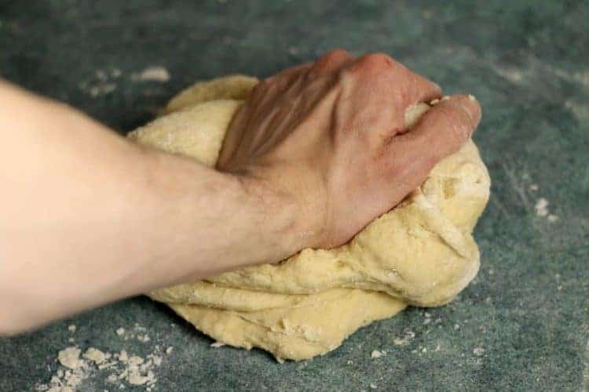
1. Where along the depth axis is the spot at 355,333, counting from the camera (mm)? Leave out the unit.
725
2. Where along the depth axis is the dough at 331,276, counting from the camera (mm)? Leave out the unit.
671
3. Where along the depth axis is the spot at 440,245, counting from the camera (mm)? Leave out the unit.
675
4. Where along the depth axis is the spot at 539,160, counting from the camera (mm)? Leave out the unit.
832
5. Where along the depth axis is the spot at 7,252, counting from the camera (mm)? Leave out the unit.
524
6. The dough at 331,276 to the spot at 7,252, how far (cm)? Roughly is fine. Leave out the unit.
21
